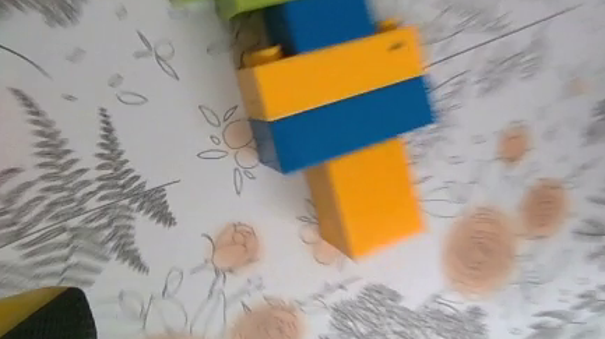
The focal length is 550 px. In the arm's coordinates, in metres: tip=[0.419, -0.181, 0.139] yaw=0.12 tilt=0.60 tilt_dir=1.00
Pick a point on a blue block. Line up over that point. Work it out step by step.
Blue block: at (341, 110)
Where the gripper would land: (222, 202)
Offset right in the picture ≈ 0.036 m
Offset up in the picture ≈ 0.035 m
Picture right, in the arm's axes = (cos(yaw), sin(yaw)) = (cos(0.12), sin(0.12)) = (0.993, 0.120)
Picture up, in the arm's axes = (-sin(yaw), cos(yaw)) = (-0.120, 0.993)
Move = offset right × picture right + offset up × picture up = 0.036 × (0.993, 0.120) + 0.035 × (-0.120, 0.993) = (0.032, 0.039) m
Goal = tip + move = (0.419, -0.181) + (0.032, 0.039) = (0.451, -0.142) m
Distance to move = √(0.032² + 0.039²) = 0.050 m
Lined up to begin with (within 0.02 m)? 0.050 ≥ 0.02, so no
